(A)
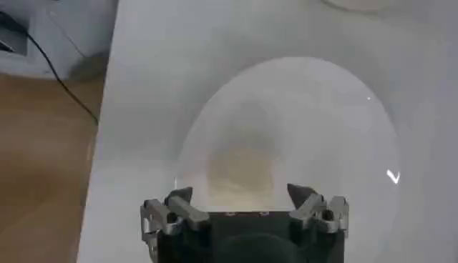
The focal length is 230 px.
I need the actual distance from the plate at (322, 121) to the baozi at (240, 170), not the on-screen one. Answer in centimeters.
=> 12.8 cm
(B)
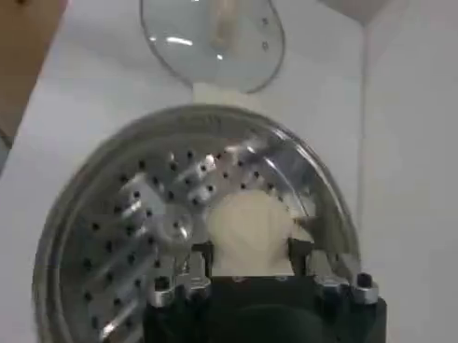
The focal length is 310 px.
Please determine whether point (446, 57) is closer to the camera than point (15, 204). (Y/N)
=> N
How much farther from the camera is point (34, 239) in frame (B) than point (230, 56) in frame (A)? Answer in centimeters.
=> 12.5 cm
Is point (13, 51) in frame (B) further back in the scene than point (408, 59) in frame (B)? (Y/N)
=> Y
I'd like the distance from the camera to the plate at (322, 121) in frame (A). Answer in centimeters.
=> 30.8 cm
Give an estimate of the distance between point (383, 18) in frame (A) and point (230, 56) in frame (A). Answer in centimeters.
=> 24.3 cm
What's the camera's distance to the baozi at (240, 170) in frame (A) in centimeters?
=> 28.5 cm
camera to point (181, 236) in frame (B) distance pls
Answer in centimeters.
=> 32.5 cm
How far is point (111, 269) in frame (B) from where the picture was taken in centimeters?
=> 29.4 cm
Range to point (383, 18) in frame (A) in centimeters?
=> 33.8 cm
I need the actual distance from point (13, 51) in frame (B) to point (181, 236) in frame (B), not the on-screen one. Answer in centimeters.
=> 119.6 cm
